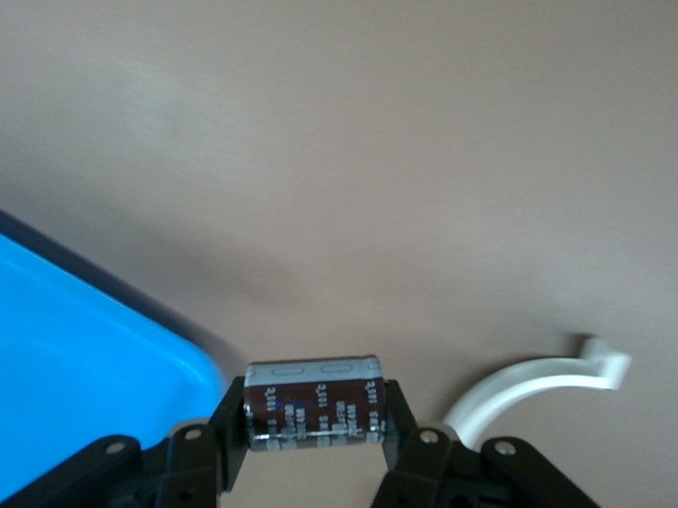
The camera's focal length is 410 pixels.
Cutting the print down the middle and keeping only the right piece, would you still have most of the blue tray at (92, 370)? no
Someone facing the camera is told to glance toward the blue tray at (92, 370). With 12 o'clock straight ahead, should they glance nearer 3 o'clock or 9 o'clock? 3 o'clock
